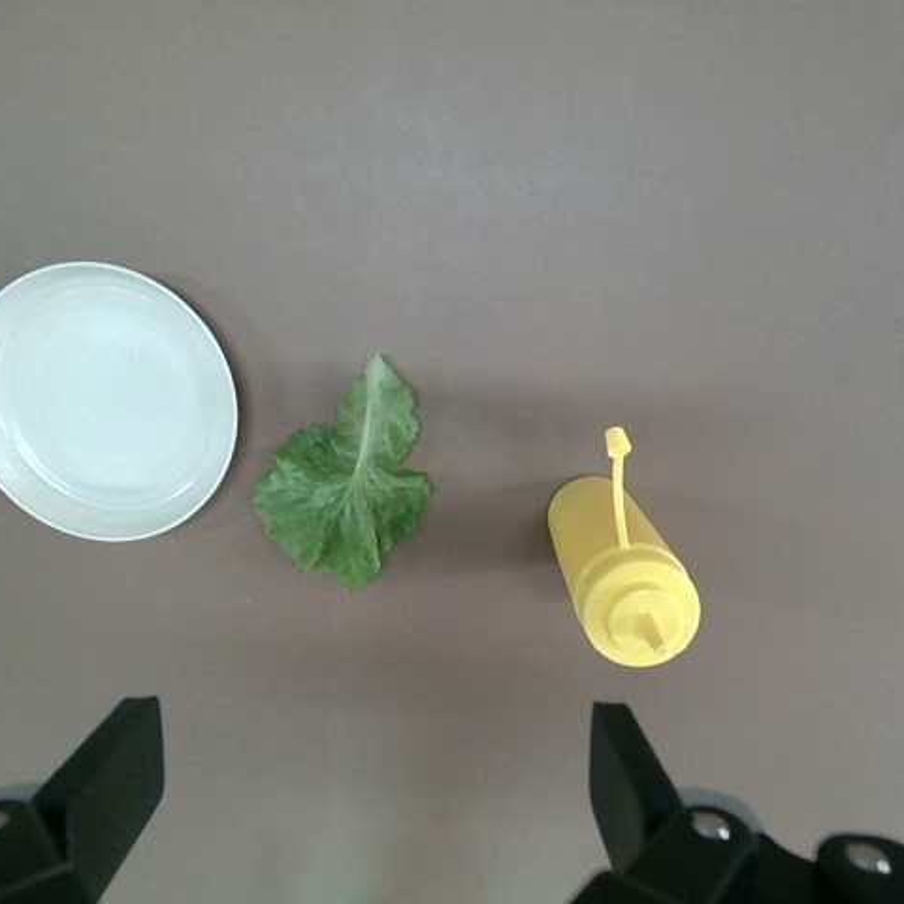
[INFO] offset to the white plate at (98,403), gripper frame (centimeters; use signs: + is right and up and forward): [-23, 5, 38]
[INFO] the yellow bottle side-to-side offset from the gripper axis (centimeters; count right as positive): 12
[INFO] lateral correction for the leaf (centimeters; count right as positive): -5
